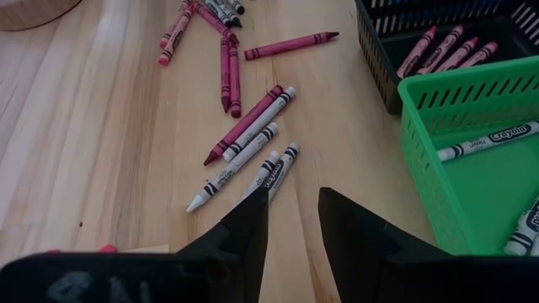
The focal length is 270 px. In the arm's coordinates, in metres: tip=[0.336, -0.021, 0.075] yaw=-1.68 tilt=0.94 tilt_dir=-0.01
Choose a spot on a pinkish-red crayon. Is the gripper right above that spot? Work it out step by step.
Pinkish-red crayon: at (318, 38)
Going straight down, the gripper lands at: (304, 249)
Error right in the image ≈ 0.027 m
Error up in the image ≈ 0.188 m
Image right, in the arm's axes = (cos(yaw), sin(yaw)) = (cos(-1.68), sin(-1.68)) = (-0.109, -0.994)
Image up, in the arm's axes = (-sin(yaw), cos(yaw)) = (0.994, -0.109)
Move = error right × image right + error up × image up = 0.027 × (-0.109, -0.994) + 0.188 × (0.994, -0.109) = (0.184, -0.047) m
Target = tip + move = (0.336, -0.021) + (0.184, -0.047) = (0.520, -0.068) m
Length of the move = √(0.184² + (-0.047)²) = 0.190 m
Lined up (within 0.02 m)? 0.190 ≥ 0.02, so no
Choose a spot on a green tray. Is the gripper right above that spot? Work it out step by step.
Green tray: at (477, 188)
Going straight down, the gripper lands at: (304, 249)
Error right in the image ≈ 0.116 m
Error up in the image ≈ 0.034 m
Image right, in the arm's axes = (cos(yaw), sin(yaw)) = (cos(-1.68), sin(-1.68)) = (-0.109, -0.994)
Image up, in the arm's axes = (-sin(yaw), cos(yaw)) = (0.994, -0.109)
Move = error right × image right + error up × image up = 0.116 × (-0.109, -0.994) + 0.034 × (0.994, -0.109) = (0.021, -0.119) m
Target = tip + move = (0.336, -0.021) + (0.021, -0.119) = (0.357, -0.140) m
Length of the move = √(0.021² + (-0.119)²) = 0.121 m
Lined up (within 0.02 m)? 0.121 ≥ 0.02, so no
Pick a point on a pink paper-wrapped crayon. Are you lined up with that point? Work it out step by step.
Pink paper-wrapped crayon: at (465, 50)
Going straight down, the gripper lands at: (304, 249)
Error right in the image ≈ 0.144 m
Error up in the image ≈ 0.150 m
Image right, in the arm's axes = (cos(yaw), sin(yaw)) = (cos(-1.68), sin(-1.68)) = (-0.109, -0.994)
Image up, in the arm's axes = (-sin(yaw), cos(yaw)) = (0.994, -0.109)
Move = error right × image right + error up × image up = 0.144 × (-0.109, -0.994) + 0.150 × (0.994, -0.109) = (0.133, -0.159) m
Target = tip + move = (0.336, -0.021) + (0.133, -0.159) = (0.469, -0.180) m
Length of the move = √(0.133² + (-0.159)²) = 0.207 m
Lined up (within 0.02 m)? 0.207 ≥ 0.02, so no
